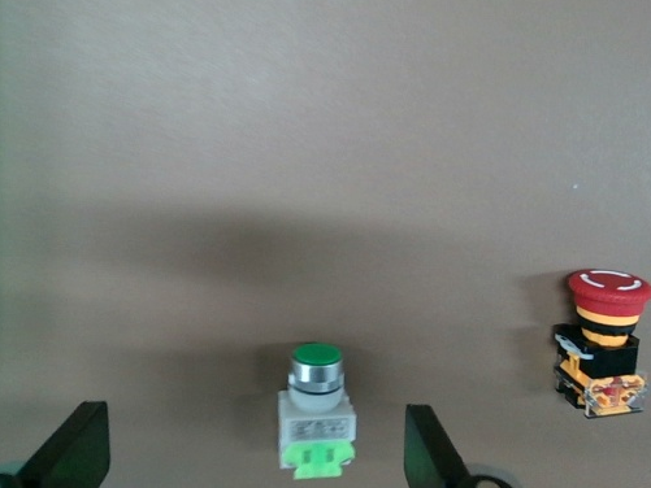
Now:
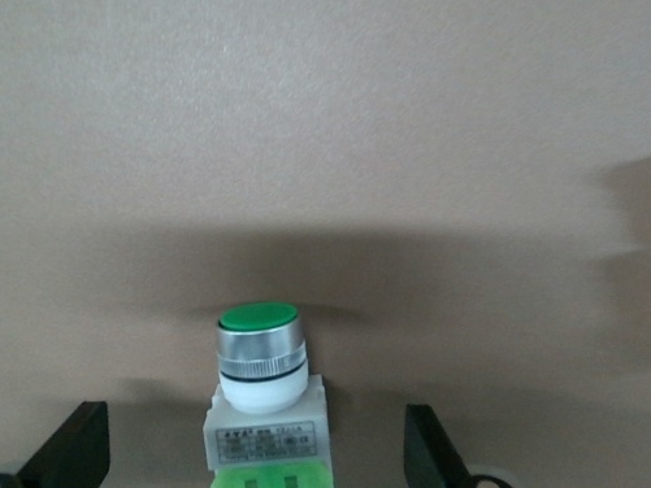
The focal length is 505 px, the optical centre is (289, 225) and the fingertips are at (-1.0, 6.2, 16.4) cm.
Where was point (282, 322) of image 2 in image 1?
[333, 361]
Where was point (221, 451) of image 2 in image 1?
[292, 433]
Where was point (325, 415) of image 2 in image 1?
[354, 415]
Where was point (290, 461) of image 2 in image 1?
[331, 441]
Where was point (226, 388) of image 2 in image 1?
[295, 396]
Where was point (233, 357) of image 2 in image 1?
[302, 378]
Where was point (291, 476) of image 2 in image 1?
[330, 449]
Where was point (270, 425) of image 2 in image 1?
[322, 420]
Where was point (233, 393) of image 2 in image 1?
[300, 400]
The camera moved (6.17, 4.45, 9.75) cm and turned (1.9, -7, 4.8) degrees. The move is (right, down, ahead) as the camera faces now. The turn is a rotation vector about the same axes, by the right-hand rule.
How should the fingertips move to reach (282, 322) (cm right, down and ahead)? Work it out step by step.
Same point in image 1: (333, 361)
Lens distortion: small
Corrected for the turn = (333, 361) rotated by (-1.9, 7, -4.8) degrees = (409, 375)
Shift in x = 409 - 282 = 127 px
Pixels from centre = 409 - 289 = 120 px
Depth = (focal length * move right - pixels from centre * move ahead) / shift = (505 * 6.17 - 120 * 9.75) / 127 = (3115.85 - 1170) / 127 = 1945.85 / 127 = 15.3 cm
Right of the camera = (x - centre x) * depth / focal length = (282 - 289) * 15.3 / 505 = -0.2 cm
Down from the camera = (y - centre y) * depth / focal length = (322 - 225) * 15.3 / 505 = 2.9 cm
Offset = (right, down, depth) - fingertips = (-0.2, 2.9, 15.3) - (-1.0, 6.2, 16.4) = (0.8, -3.3, -1.1) cm
If I closed now, would that point be between the fingertips? no
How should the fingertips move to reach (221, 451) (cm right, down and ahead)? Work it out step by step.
Same point in image 1: (292, 433)
Lens distortion: small
Corrected for the turn = (292, 433) rotated by (-1.9, 7, -4.8) degrees = (373, 452)
Shift in x = 373 - 221 = 152 px
Pixels from centre = 373 - 289 = 84 px
Depth = (focal length * move right - pixels from centre * move ahead) / shift = (505 * 6.17 - 84 * 9.75) / 152 = (3115.85 - 819) / 152 = 2296.85 / 152 = 15.1 cm
Right of the camera = (x - centre x) * depth / focal length = (221 - 289) * 15.1 / 505 = -2.0 cm
Down from the camera = (y - centre y) * depth / focal length = (451 - 225) * 15.1 / 505 = 6.8 cm
Offset = (right, down, depth) - fingertips = (-2.0, 6.8, 15.1) - (-1.0, 6.2, 16.4) = (-1.0, 0.6, -1.3) cm
If I closed now, would that point be between the fingertips? yes
